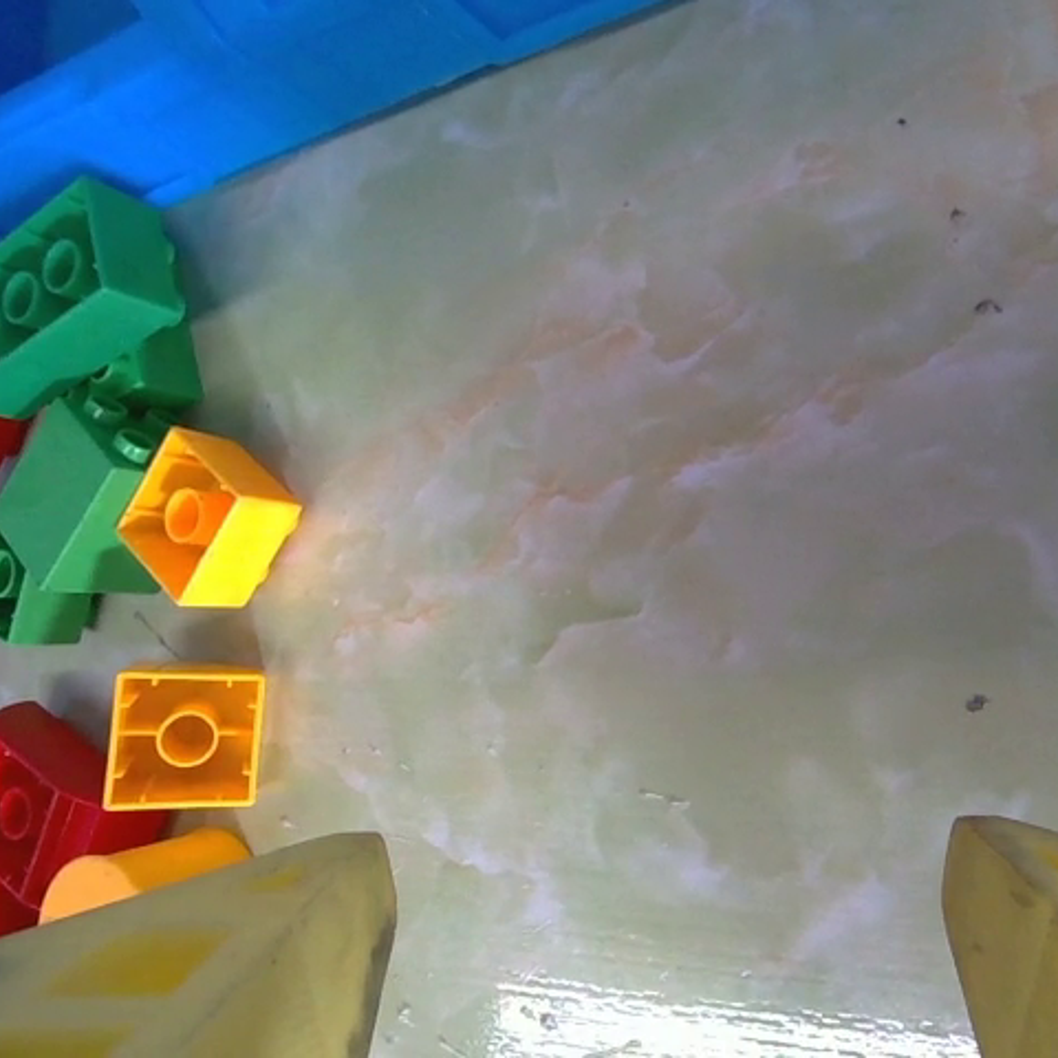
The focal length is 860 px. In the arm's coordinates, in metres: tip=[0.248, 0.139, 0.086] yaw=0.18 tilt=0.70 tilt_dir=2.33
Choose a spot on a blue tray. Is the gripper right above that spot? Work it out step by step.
Blue tray: at (206, 89)
Where the gripper would land: (834, 771)
Gap right in the picture ≈ -0.112 m
Gap up in the picture ≈ 0.142 m
Picture right, in the arm's axes = (cos(yaw), sin(yaw)) = (cos(0.18), sin(0.18)) = (0.984, 0.179)
Picture up, in the arm's axes = (-sin(yaw), cos(yaw)) = (-0.179, 0.984)
Move = gap right × picture right + gap up × picture up = -0.112 × (0.984, 0.179) + 0.142 × (-0.179, 0.984) = (-0.136, 0.120) m
New position = tip + move = (0.248, 0.139) + (-0.136, 0.120) = (0.112, 0.259) m
Distance to move = √((-0.136)² + 0.120²) = 0.181 m
Lined up (within 0.02 m)? 0.181 ≥ 0.02, so no
